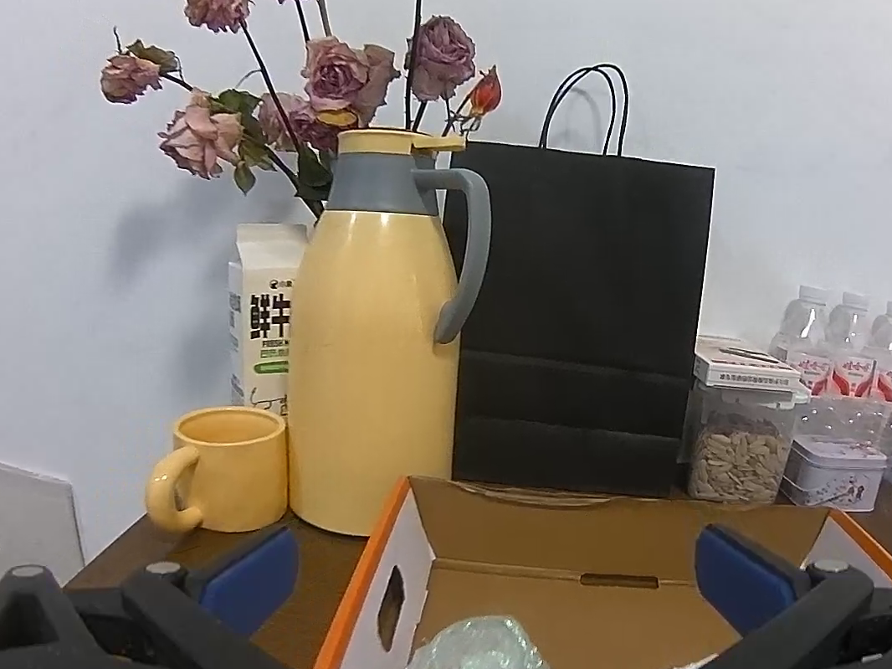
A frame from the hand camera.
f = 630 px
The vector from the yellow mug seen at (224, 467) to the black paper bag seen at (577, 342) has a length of 33.3 centimetres.
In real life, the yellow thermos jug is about 30.9 centimetres long.
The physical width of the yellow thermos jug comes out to 12.7 centimetres.
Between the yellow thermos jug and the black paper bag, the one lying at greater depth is the black paper bag.
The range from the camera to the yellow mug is 43.6 centimetres.
